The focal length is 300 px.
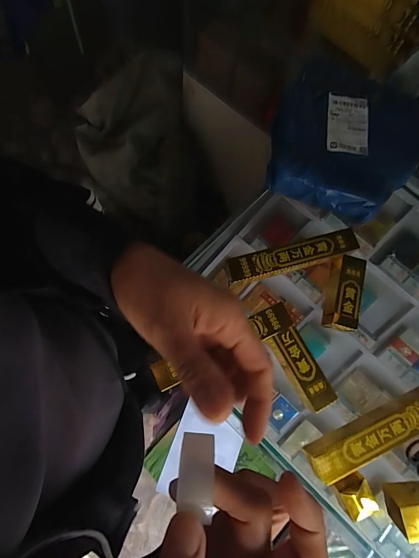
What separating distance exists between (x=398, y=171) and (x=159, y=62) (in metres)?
0.97

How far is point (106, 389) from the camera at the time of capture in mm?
419

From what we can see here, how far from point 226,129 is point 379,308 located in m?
0.77

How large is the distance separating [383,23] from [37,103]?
185.7 centimetres

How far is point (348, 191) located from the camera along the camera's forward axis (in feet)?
1.73

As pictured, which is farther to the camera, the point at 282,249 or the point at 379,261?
the point at 379,261

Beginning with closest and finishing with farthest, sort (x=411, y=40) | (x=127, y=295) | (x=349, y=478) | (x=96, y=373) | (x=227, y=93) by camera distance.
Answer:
(x=127, y=295) < (x=96, y=373) < (x=349, y=478) < (x=411, y=40) < (x=227, y=93)

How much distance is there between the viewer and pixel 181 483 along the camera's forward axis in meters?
0.16

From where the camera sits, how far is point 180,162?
1.30 meters

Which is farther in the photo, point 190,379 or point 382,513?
point 382,513

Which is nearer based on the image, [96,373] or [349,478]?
[96,373]

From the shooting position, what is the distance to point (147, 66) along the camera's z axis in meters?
1.17

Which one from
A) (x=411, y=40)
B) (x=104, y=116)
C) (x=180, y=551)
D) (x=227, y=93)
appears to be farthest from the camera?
(x=104, y=116)

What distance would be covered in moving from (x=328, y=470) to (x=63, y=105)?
82.06 inches

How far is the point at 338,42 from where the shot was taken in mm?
686

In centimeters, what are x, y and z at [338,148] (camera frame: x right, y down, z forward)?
(23.0, -23.5, 55.0)

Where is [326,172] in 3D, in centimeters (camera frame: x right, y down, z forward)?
(20.3, -18.7, 53.8)

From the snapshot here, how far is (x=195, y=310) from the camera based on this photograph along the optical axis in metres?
0.18

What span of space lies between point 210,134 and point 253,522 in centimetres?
118.0

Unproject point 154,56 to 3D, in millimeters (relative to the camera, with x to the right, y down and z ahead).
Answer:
(-207, -832, 1108)

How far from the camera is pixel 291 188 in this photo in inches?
21.77

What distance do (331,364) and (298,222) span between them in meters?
0.32

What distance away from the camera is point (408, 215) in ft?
2.08
